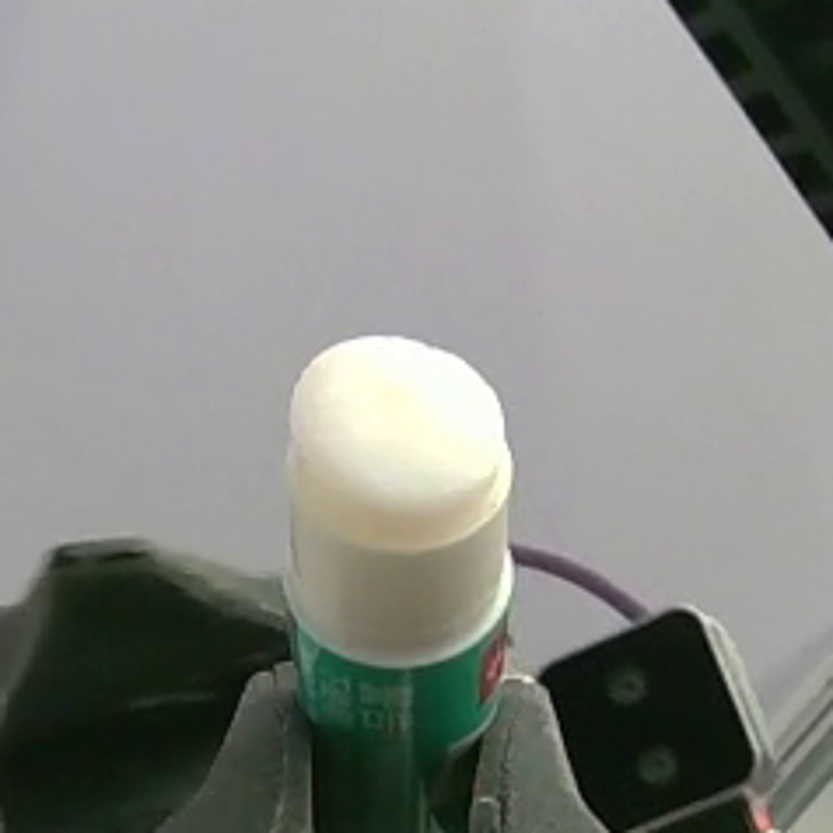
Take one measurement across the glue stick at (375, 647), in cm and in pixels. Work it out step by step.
Actual size: about 1.8 cm
Edges: (295, 647), (505, 647)
Apparent size = 505 - 295 = 210 px
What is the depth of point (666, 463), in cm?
87.7
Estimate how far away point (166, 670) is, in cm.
21.9
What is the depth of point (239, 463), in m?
0.784
